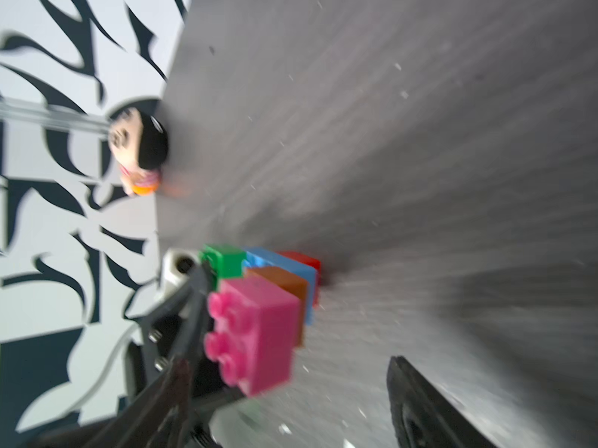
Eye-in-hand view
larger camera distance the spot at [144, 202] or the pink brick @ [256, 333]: The spot at [144, 202].
